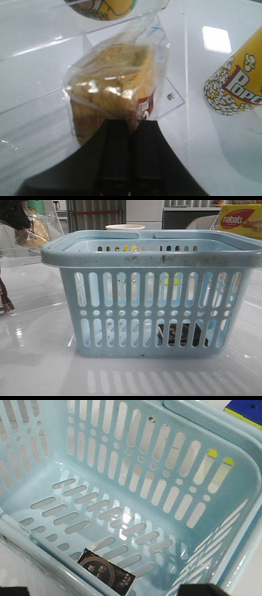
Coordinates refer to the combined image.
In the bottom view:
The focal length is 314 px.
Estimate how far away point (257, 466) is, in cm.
29.9
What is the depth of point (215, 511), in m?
0.372
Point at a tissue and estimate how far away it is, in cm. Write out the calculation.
Position in the image: (106, 570)
Edges: (80, 557), (130, 586)
Apparent size = √((130 − 80)² + (586 − 557)²) = 58 px
True size ≈ 7.0 cm
Depth = focal length × true size ÷ apparent size = 314 × 7.0 ÷ 58 = 37.9 cm
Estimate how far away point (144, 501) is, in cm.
44.9
